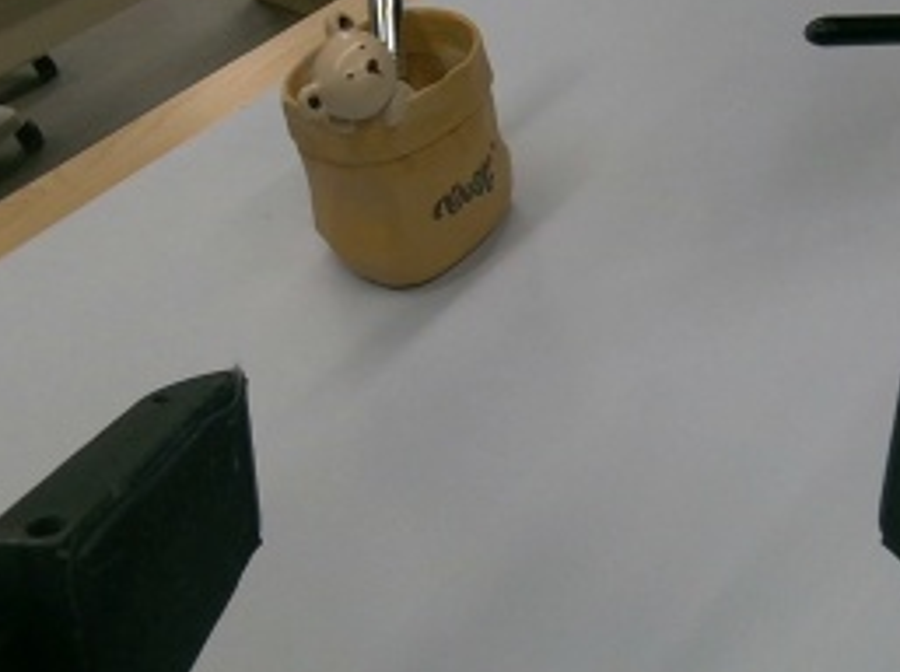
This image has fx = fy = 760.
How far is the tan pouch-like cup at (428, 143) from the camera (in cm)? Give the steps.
True size ≈ 7.3 cm
Edges: (310, 177), (495, 124)
Size in pixels = √((495 - 310)² + (177 - 124)²) = 192 px
Distance = focal length · true size / size in pixels = 760 · 7.3 / 192 = 28.9 cm
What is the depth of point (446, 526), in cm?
23.9
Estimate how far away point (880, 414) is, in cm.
23.7
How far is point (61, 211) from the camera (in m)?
0.43
